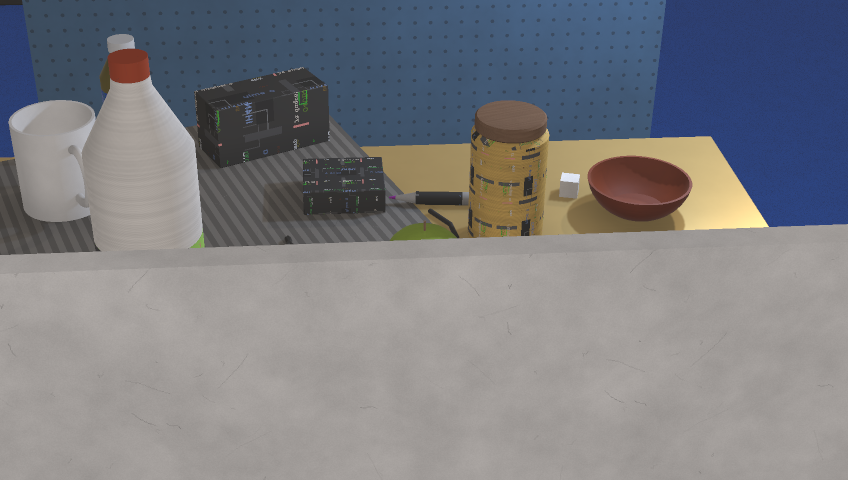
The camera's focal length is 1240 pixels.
Q1. Is the box located at (x=262, y=116) further back in the scene than point (x=153, y=229)?
A1. Yep

Q2. What is the distance between the camera and the bowl located at (x=639, y=187)?
A2. 1.41 m

Q3. Looking at this photo, what's the depth of point (x=148, y=113)?
A3. 0.95 m

Q4. Which of these is closer to the viewer: the jar located at (x=507, y=170) or point (x=143, y=233)?
A4. Point (x=143, y=233)

Q5. how far between the mug located at (x=52, y=158) and the jar located at (x=507, y=170)
A5. 0.48 m

Q6. Point (x=470, y=280) and point (x=489, y=202): which one is nearer to the camera?
A6. Point (x=470, y=280)

Q7. How far back from the lens is the mug located at (x=52, y=158)?
A7. 1.30 m

Q8. Say whether point (x=249, y=116) is located less than 0.6 m from the camera that shot this.
A8. Nope

